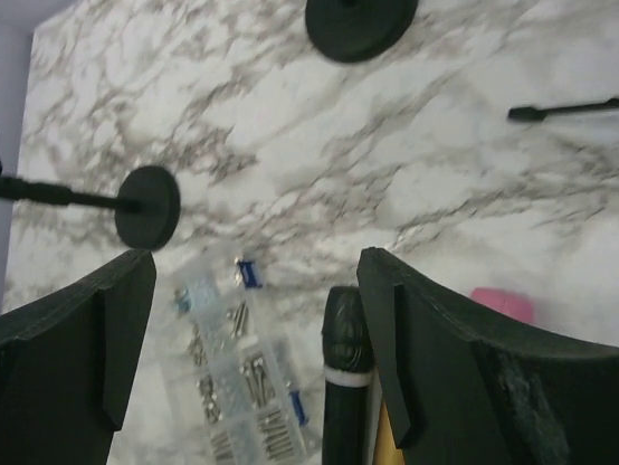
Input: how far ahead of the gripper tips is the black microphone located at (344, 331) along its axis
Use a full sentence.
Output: The approach depth from the fingertips to the black microphone located at (344, 331) is about 0.054 metres.
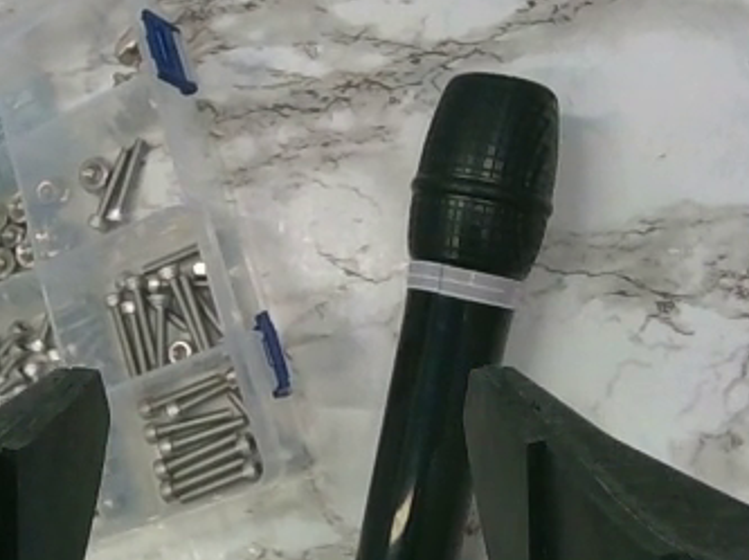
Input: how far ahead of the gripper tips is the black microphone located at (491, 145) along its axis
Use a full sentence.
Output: The approach depth from the fingertips to the black microphone located at (491, 145) is about 0.121 metres.
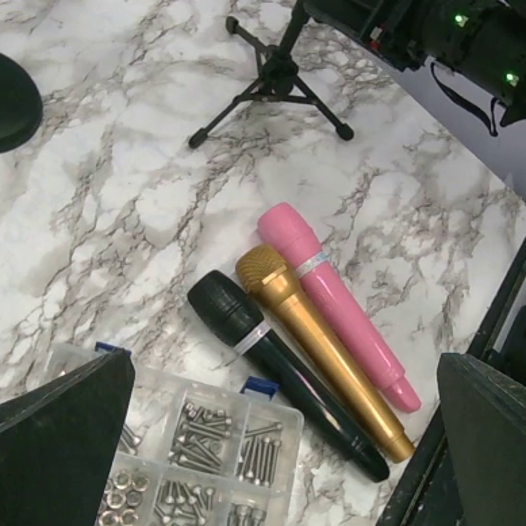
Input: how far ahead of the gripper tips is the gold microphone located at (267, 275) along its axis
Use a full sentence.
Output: The approach depth from the fingertips to the gold microphone located at (267, 275) is about 0.234 metres.
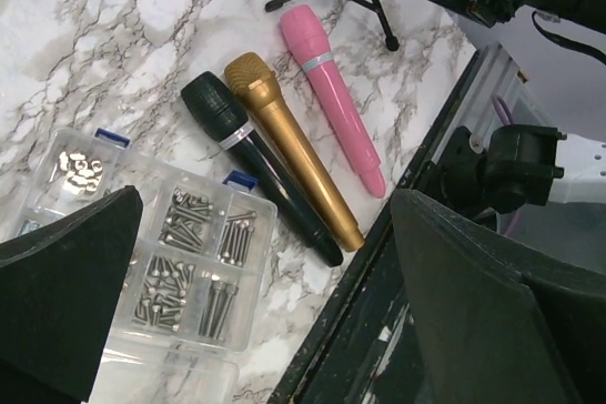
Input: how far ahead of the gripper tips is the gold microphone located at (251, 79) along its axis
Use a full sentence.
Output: The approach depth from the fingertips to the gold microphone located at (251, 79) is about 0.242 metres.
